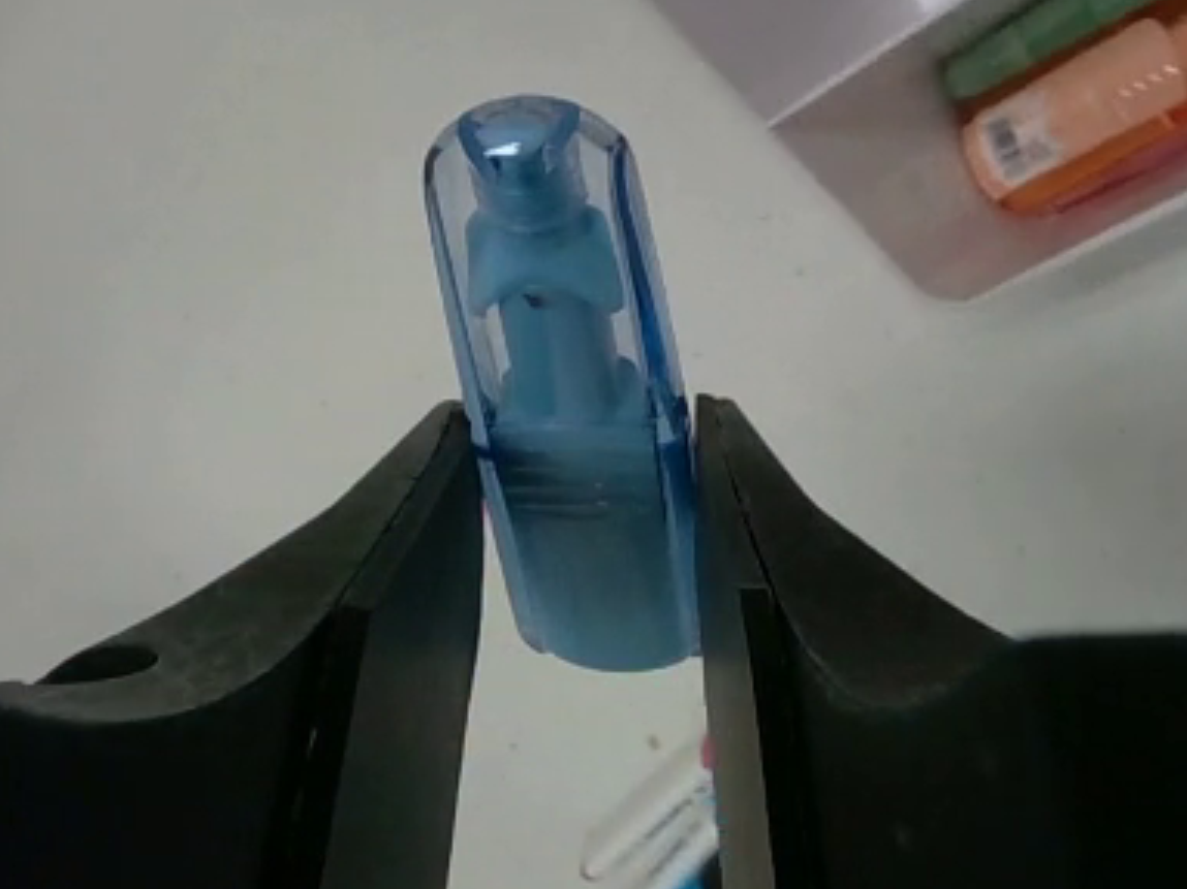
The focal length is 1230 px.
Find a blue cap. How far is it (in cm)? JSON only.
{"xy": [543, 246], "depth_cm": 12.4}
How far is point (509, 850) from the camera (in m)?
0.474
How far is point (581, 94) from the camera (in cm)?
35.3
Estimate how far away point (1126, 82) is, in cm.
24.1
